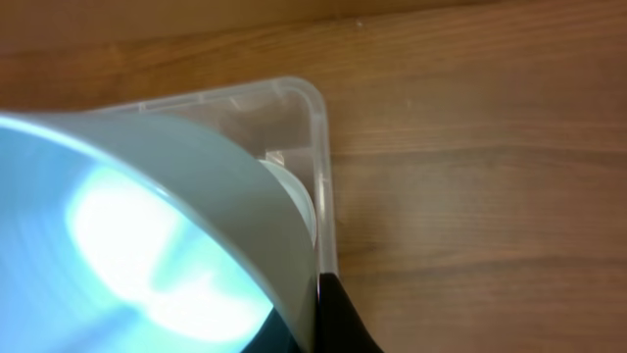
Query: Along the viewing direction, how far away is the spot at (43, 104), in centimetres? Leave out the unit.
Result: 44.6
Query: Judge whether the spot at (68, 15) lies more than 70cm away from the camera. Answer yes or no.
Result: no
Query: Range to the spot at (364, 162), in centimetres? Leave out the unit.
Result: 33.1
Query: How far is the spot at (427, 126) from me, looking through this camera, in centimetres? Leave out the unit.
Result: 32.2
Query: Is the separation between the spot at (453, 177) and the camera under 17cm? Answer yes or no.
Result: no
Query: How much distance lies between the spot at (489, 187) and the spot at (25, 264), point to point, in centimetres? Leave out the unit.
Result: 33.0
